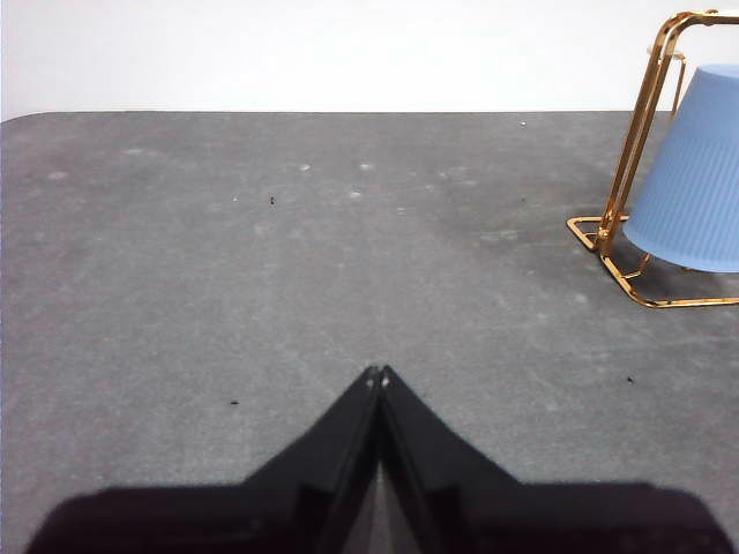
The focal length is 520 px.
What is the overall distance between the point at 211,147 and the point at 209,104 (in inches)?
5.51

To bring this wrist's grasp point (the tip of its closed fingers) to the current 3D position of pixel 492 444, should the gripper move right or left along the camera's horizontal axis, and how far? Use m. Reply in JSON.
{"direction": "right", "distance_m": 0.056}

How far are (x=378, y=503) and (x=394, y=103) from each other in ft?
1.948

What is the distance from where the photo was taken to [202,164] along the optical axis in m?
0.543

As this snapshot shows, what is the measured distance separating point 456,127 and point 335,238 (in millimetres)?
319

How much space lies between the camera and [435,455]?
8.7 centimetres

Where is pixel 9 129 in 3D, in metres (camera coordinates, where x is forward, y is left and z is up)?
(0.619, 0.434, 0.175)

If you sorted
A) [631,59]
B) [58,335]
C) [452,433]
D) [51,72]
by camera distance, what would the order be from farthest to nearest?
[631,59] → [51,72] → [58,335] → [452,433]

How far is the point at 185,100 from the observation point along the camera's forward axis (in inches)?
27.09

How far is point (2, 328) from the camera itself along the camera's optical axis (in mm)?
319

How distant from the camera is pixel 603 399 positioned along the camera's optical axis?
28.4cm

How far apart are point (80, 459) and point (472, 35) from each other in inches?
25.37

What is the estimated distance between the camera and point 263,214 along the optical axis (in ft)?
1.489

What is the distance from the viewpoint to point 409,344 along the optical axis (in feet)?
1.042

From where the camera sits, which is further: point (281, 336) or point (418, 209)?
point (418, 209)

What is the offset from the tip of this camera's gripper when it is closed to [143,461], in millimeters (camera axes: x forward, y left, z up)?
(113, 109, -58)

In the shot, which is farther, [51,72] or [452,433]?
[51,72]

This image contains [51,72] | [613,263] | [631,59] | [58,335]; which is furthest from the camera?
[631,59]

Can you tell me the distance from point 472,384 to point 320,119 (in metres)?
0.487

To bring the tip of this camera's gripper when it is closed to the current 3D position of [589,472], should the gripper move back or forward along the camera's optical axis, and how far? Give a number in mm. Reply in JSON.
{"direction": "forward", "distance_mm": 113}

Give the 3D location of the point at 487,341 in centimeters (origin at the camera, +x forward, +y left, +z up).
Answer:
(32.2, -6.7, -3.9)

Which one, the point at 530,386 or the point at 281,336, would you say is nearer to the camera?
the point at 530,386

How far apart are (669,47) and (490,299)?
18.8cm

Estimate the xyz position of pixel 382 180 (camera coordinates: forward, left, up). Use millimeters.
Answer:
(522, -5, 97)

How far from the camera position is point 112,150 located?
56.9 centimetres

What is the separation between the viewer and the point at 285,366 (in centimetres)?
29.8

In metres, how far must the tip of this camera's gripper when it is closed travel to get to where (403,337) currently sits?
0.191
